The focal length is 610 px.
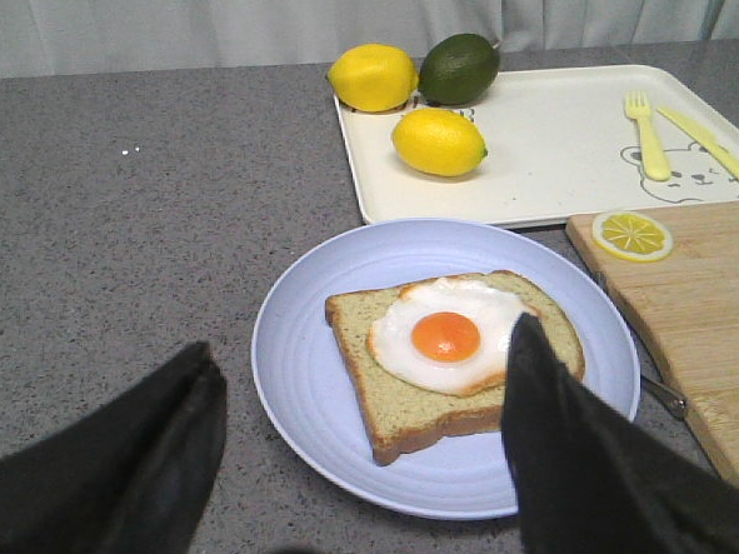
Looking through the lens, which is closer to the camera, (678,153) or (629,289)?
(629,289)

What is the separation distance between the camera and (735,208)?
1.585 feet

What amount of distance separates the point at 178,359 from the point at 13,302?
1.295 feet

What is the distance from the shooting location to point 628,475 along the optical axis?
2.99 inches

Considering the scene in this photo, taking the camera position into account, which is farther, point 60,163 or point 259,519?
point 60,163

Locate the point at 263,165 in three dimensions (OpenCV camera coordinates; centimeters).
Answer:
(-9.8, -10.2, 56.2)

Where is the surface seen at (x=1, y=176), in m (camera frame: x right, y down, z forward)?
(-0.324, -0.088, 0.546)

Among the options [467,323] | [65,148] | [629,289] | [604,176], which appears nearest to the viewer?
[467,323]

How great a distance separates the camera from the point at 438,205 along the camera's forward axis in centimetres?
50.9

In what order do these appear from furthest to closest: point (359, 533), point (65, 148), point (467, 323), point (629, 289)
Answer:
point (65, 148) > point (629, 289) > point (467, 323) > point (359, 533)

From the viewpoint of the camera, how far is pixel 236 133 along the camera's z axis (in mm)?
604

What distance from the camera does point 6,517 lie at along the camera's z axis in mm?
64

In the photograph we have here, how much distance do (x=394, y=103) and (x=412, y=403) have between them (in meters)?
0.371

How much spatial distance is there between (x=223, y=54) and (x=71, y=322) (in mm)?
411

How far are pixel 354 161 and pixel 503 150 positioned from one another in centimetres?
14.2

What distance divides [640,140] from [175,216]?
0.428 metres

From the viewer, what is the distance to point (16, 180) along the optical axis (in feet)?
1.780

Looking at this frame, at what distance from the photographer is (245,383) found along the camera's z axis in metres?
0.384

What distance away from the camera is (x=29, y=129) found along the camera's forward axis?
60.7 centimetres

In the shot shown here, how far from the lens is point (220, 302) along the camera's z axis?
17.10 inches

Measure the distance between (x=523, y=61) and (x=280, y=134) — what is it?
1.081 feet

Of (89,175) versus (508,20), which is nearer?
(89,175)

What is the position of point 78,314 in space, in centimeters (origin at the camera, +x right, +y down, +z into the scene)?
(-19.8, 2.5, 42.3)
